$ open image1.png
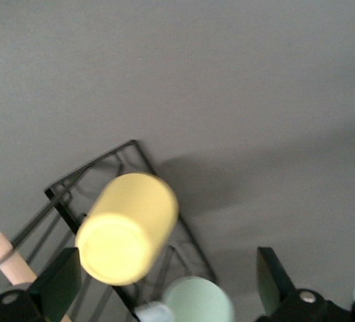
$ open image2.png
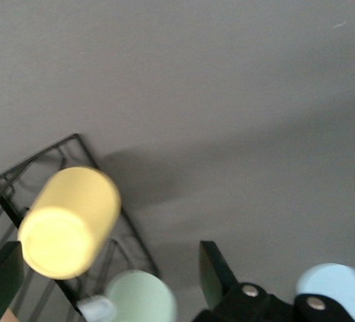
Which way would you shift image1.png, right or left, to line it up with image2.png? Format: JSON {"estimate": "left"}
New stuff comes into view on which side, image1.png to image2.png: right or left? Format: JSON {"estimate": "right"}
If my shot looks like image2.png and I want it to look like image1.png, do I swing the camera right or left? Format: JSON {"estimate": "left"}
